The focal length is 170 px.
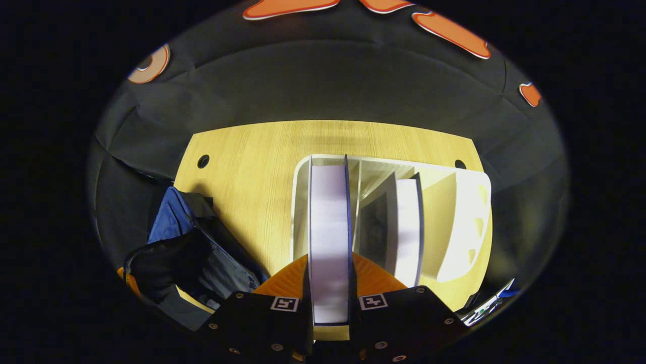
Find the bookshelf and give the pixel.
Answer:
[467, 223]

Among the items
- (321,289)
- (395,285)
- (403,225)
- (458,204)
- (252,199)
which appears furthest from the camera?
(252,199)

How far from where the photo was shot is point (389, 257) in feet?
0.510

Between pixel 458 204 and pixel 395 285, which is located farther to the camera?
pixel 458 204

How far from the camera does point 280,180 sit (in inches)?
15.49

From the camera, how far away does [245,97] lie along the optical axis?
0.954 ft

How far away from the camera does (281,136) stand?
42.9cm

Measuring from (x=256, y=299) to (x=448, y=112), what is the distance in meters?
0.493

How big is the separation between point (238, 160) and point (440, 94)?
0.542 m

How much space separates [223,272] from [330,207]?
15.88 inches

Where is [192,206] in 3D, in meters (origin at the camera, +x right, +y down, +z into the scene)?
(-0.296, 0.052, 0.269)

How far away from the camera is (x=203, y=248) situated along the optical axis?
1.029ft

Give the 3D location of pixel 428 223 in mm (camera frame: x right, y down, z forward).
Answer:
(218, 88, 278)

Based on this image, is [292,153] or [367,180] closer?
[367,180]

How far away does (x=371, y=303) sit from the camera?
0.061m

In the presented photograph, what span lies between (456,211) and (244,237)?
45.9 cm

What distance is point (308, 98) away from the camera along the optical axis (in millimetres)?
312

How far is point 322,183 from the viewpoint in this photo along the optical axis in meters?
0.153
